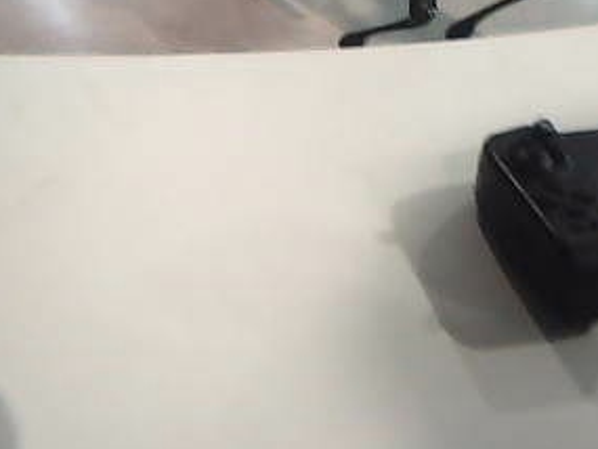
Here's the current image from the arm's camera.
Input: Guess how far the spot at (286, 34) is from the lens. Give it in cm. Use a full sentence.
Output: From where the picture was taken, the spot at (286, 34) is about 204.4cm away.
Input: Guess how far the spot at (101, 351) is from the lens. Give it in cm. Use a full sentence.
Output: From where the picture was taken, the spot at (101, 351) is about 40.0cm away.
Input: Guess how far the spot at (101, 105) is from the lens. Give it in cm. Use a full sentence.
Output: From where the picture was taken, the spot at (101, 105) is about 54.0cm away.
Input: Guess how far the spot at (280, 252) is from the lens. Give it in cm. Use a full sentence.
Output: From where the picture was taken, the spot at (280, 252) is about 45.7cm away.
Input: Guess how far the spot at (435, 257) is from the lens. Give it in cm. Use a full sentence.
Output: From where the picture was taken, the spot at (435, 257) is about 46.4cm away.
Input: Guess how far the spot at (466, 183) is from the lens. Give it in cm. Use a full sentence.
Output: From where the picture was taken, the spot at (466, 183) is about 51.0cm away.
